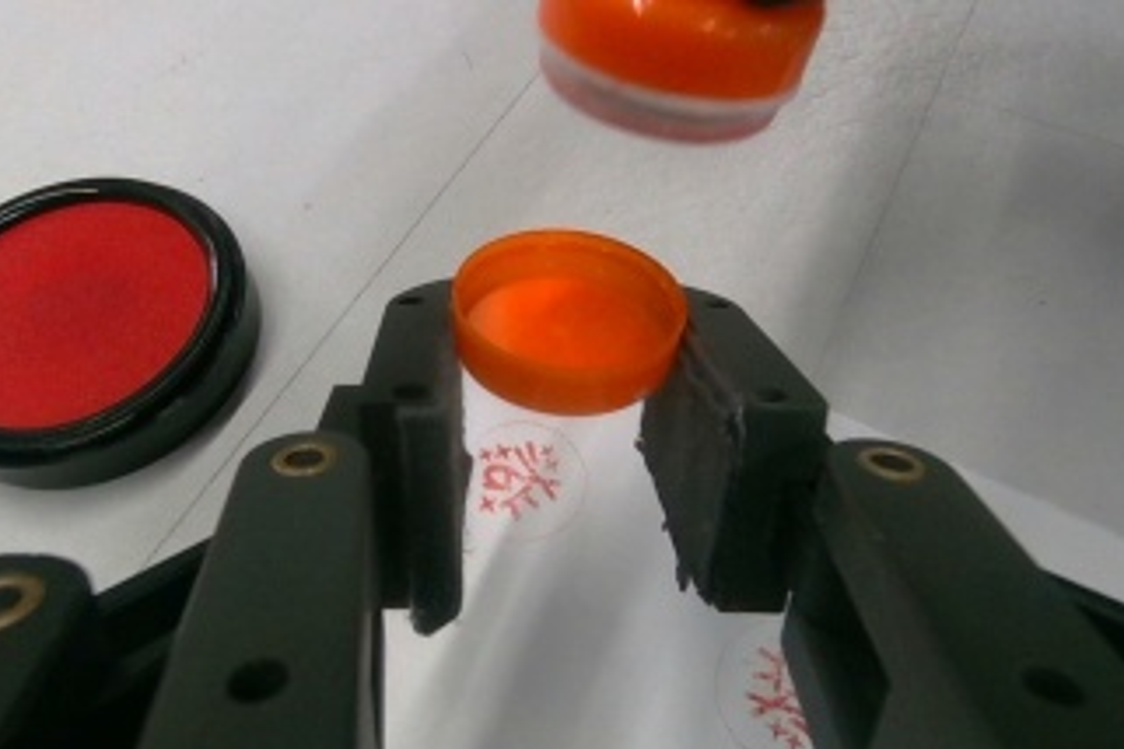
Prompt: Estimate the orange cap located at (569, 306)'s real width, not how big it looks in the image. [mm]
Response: Around 25 mm across.

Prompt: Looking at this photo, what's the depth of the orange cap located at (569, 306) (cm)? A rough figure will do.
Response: About 9 cm from the camera.

